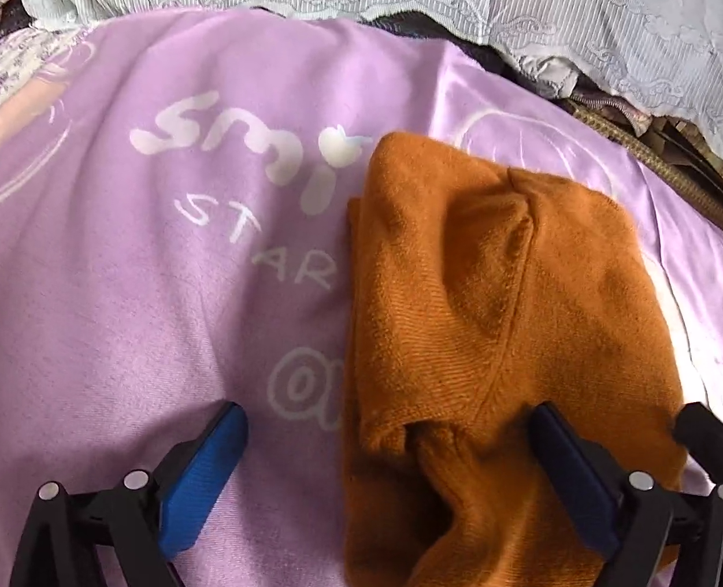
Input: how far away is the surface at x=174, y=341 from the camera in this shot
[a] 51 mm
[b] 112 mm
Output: b
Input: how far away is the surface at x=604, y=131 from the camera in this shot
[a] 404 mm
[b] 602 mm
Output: a
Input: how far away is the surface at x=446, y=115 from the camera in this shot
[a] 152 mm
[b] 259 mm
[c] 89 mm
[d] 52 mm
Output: b
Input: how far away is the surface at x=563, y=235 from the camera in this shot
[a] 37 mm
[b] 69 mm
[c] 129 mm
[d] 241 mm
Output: c
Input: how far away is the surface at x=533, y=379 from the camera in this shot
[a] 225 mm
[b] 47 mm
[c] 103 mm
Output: c
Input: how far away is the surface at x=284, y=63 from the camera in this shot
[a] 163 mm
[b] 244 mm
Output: b
